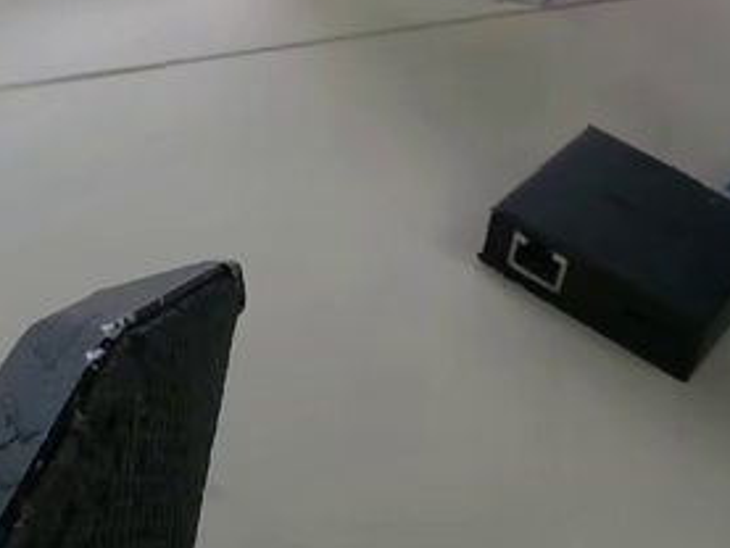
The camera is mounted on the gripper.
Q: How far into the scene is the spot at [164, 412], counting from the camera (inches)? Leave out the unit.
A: 3
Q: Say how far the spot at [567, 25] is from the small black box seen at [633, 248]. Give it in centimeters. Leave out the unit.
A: 12
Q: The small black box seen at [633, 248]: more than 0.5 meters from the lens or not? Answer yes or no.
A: no
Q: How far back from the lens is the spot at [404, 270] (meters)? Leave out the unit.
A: 0.24
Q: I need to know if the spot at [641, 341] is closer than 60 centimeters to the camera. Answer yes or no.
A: yes
